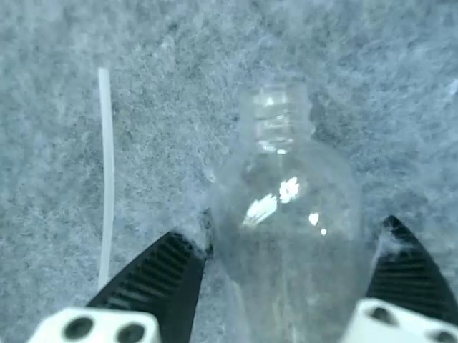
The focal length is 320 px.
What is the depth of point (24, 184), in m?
0.12
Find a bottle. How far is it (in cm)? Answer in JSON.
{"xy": [290, 250], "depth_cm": 10.9}
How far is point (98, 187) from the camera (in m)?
0.12
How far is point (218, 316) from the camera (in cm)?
13.2
